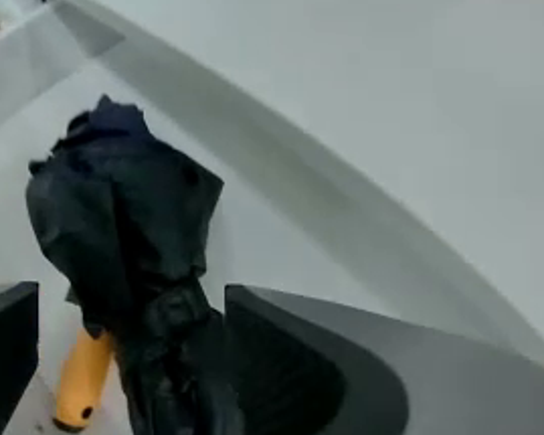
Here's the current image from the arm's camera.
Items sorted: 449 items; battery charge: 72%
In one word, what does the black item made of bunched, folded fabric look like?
Umbrella
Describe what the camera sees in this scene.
A dark, bunched-up fabric item that looks like a folded umbrella lies on a pale surface with a raised side, as in a tub or bin. An orange handle with a dark end sticks out beside it. Dark gripper jaws show at the lower part of the view.
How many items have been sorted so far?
So far, 449 items have been sorted.
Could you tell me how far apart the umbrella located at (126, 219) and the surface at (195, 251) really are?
approximately 1.7 inches
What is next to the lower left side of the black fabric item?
An orange handle
